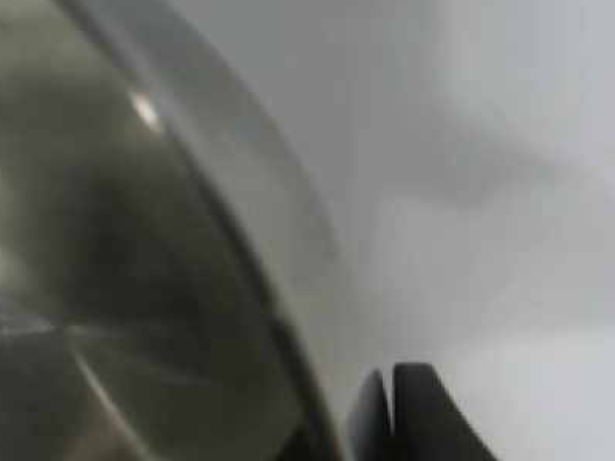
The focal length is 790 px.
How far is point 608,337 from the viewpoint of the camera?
0.611ft

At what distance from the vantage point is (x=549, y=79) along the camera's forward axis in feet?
0.617

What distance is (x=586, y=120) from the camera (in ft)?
0.607

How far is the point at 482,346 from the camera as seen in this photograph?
0.198 m

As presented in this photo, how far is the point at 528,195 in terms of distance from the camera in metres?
0.193

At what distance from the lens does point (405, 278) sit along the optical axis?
0.204 m

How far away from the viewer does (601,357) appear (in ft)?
0.611

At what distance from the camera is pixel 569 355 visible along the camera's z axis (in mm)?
190
